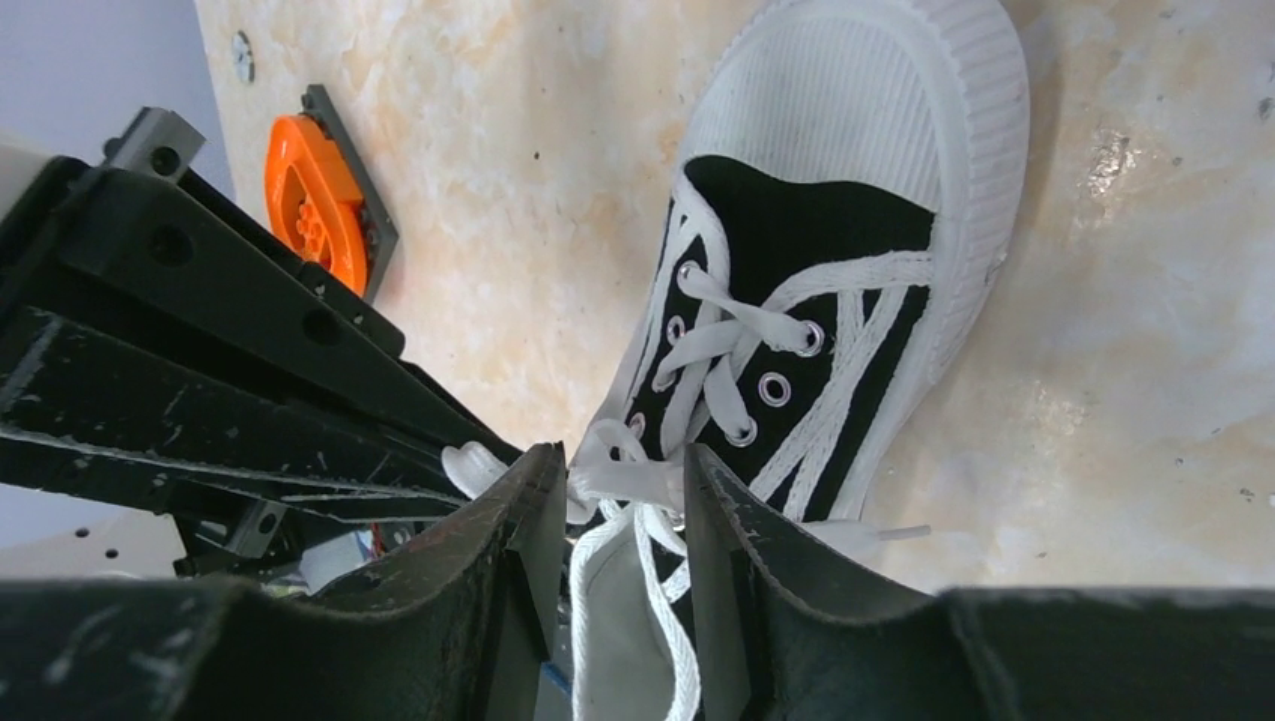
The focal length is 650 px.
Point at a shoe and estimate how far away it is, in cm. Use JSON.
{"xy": [851, 156], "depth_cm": 14.3}
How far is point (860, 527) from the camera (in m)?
0.183
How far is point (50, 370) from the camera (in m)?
0.110
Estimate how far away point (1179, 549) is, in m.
0.154
